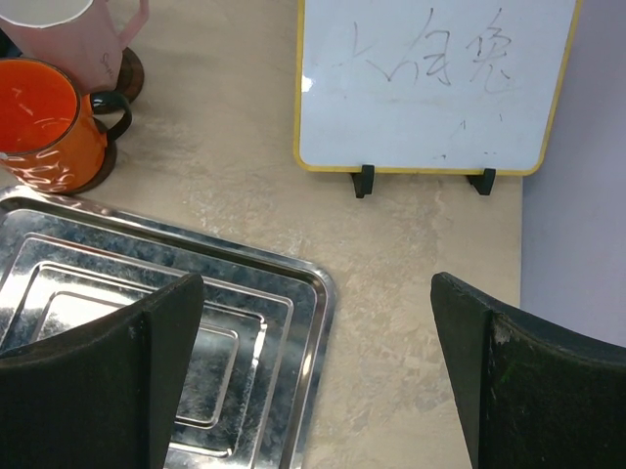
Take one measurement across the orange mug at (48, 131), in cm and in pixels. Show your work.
Real size ≈ 9.9 cm
Edge pixels: (27, 184), (70, 80)
Size in pixels = sqrt((70 - 27)^2 + (184 - 80)^2) = 113 px
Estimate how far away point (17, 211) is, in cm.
36.3
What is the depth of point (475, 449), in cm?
10.9
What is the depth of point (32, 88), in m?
0.327
